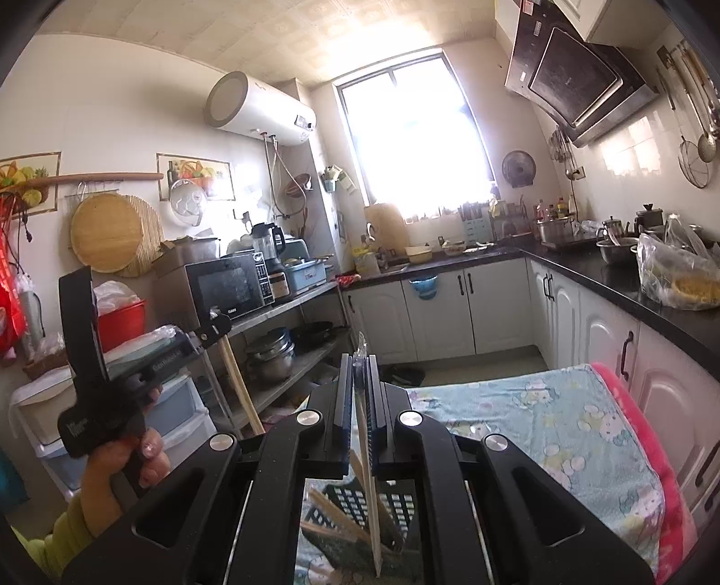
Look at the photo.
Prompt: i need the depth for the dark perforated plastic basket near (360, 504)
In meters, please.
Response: Approximately 0.27 meters

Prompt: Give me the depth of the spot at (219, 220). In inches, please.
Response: Approximately 58 inches

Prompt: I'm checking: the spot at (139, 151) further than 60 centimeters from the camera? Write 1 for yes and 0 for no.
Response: 1

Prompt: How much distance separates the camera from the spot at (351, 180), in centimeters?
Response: Approximately 230 centimeters

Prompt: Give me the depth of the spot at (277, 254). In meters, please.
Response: Approximately 1.45 meters

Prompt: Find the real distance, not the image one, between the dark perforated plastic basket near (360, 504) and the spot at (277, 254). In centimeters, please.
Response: Approximately 135 centimeters

